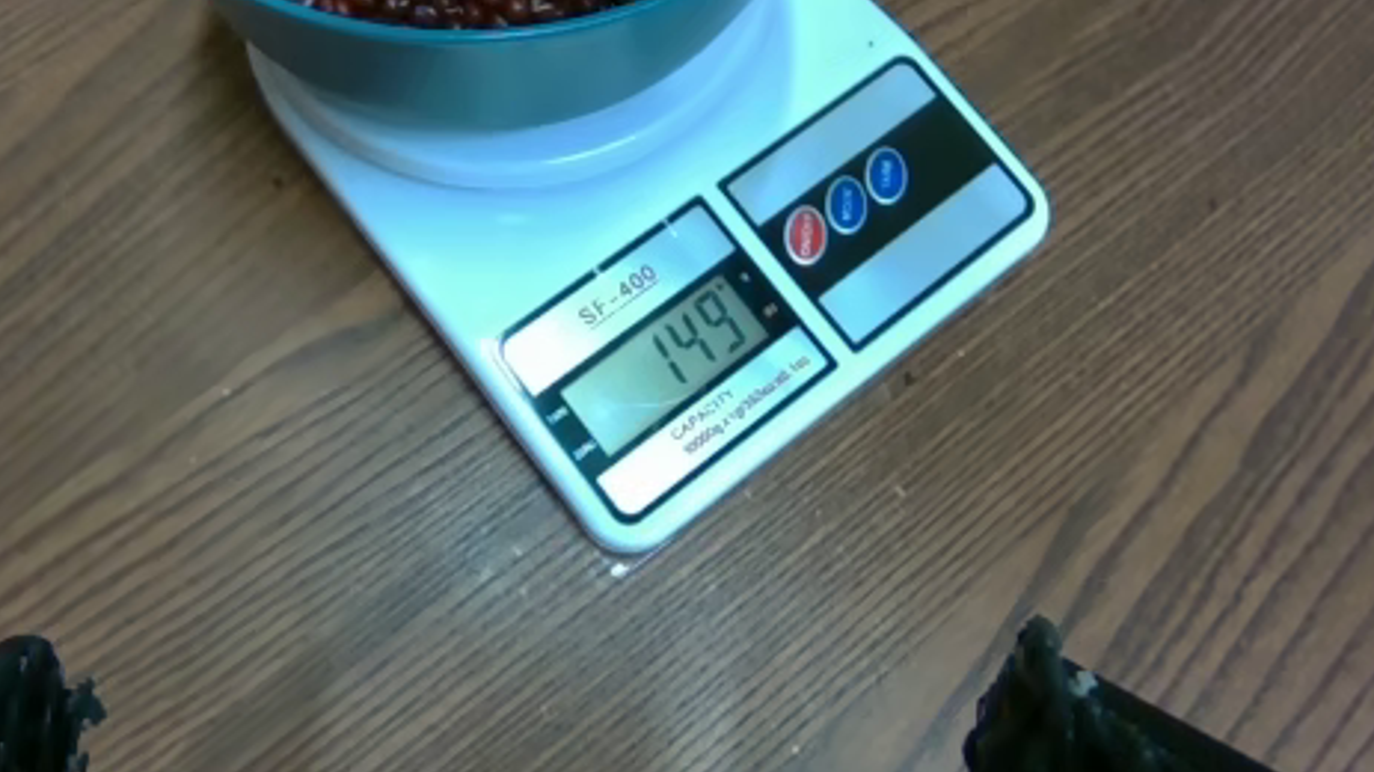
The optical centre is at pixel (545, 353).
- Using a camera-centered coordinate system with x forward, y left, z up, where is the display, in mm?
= (240, -39, 4)
